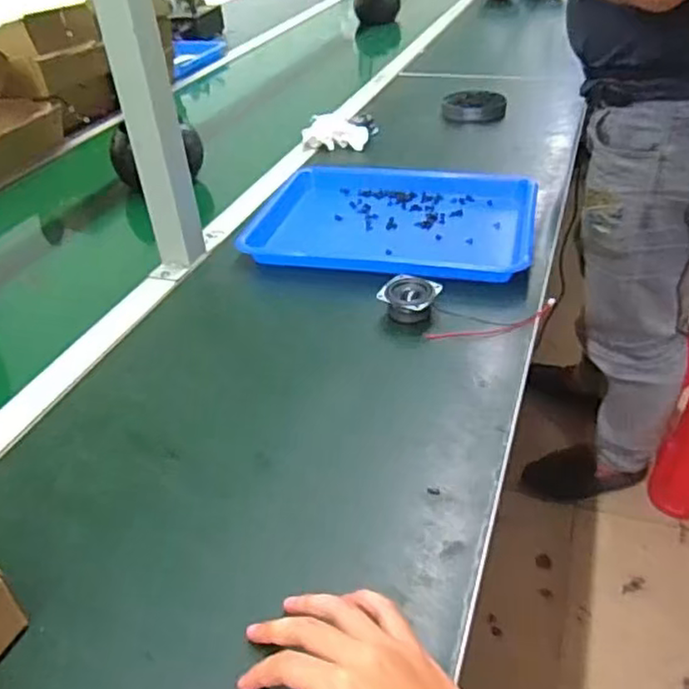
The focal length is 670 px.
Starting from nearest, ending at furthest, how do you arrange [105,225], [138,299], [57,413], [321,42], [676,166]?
[57,413]
[138,299]
[676,166]
[105,225]
[321,42]

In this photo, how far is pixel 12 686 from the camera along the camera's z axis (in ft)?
1.301

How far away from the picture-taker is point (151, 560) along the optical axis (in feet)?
1.555

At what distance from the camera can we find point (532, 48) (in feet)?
6.856

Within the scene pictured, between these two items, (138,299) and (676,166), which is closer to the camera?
(138,299)

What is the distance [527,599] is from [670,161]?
31.65 inches

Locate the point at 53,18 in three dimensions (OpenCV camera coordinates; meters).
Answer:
(-0.502, -0.562, 1.149)

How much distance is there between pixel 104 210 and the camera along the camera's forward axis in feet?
4.352

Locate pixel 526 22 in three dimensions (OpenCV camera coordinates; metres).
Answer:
(0.560, -0.993, 2.051)

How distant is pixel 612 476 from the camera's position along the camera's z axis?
1396 mm

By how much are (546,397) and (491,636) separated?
2.284 feet

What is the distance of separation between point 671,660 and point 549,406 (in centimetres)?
69.0

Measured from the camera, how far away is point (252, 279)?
76.0 centimetres

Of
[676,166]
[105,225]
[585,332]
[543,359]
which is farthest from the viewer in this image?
[543,359]

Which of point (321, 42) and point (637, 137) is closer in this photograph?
point (637, 137)

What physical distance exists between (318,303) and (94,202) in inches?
30.66

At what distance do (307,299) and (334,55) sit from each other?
2006mm

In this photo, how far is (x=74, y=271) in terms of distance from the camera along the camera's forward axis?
1.282 meters

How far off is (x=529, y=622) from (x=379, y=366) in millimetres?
822

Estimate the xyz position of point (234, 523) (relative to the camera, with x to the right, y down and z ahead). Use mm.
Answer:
(-82, 133, 495)

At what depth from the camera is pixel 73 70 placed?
119.0cm

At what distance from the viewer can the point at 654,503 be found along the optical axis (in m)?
1.402

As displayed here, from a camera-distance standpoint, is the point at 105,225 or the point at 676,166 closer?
the point at 676,166
